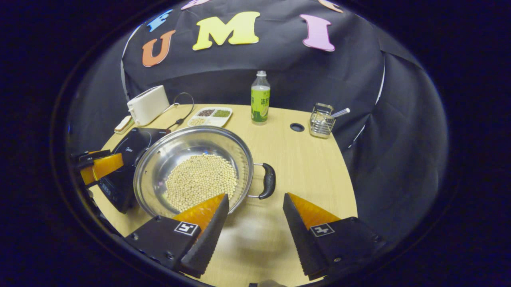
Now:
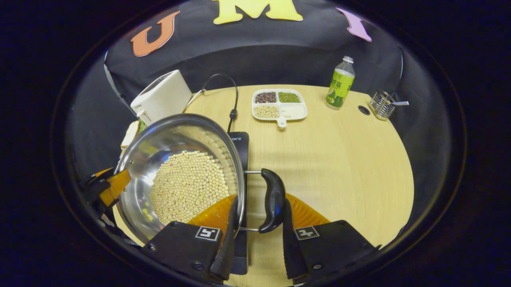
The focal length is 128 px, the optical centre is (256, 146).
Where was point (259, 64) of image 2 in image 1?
[219, 87]
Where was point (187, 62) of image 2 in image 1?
[173, 80]
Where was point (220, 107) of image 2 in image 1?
[177, 117]
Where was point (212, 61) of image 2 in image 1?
[188, 82]
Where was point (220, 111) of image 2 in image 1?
[175, 119]
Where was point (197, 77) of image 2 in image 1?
[177, 93]
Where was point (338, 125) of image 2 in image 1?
[248, 136]
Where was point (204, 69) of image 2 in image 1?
[182, 88]
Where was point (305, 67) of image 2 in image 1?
hidden
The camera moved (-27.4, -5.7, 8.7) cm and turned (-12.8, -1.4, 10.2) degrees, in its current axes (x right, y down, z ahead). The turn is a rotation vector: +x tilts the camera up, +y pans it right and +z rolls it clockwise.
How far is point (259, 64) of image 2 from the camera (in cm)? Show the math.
Match in image 1: (219, 87)
Lens distortion: too large to triangulate
Depth by eye ≈ 43.5 cm
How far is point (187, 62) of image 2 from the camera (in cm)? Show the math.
Match in image 1: (173, 80)
Lens distortion: too large to triangulate
Depth by eye ≈ 37.0 cm
